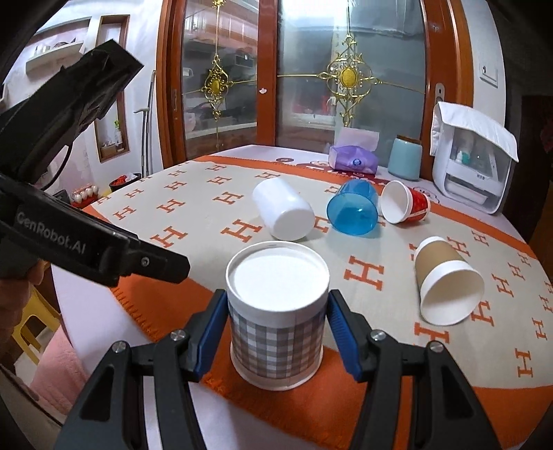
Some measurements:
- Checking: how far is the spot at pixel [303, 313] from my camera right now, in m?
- About 0.090 m.
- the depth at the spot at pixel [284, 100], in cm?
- About 76.1 cm.
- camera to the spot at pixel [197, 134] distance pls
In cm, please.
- About 113.3 cm.
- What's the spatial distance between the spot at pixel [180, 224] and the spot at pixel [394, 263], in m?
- About 0.312 m.
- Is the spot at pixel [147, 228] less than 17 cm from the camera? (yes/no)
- No.
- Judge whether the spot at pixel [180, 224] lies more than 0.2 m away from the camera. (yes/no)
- Yes.
